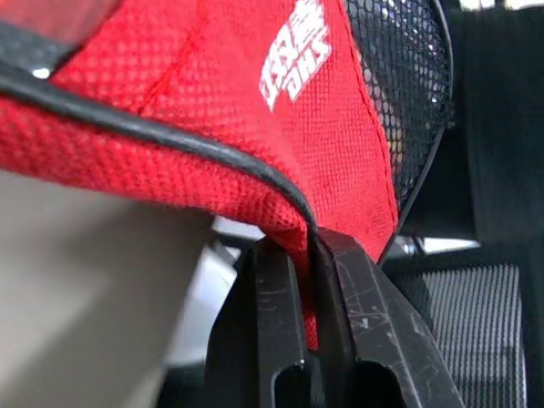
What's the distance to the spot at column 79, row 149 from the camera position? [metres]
Somewhere near 0.055 m.

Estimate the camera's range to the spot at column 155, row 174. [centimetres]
The depth is 6.0 cm.

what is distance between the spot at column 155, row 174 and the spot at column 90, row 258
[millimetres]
They're about 36 mm apart.

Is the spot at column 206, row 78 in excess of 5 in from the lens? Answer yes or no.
no

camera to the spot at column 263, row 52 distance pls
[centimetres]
10.1 cm from the camera.

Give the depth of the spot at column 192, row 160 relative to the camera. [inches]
2.4 in from the camera.

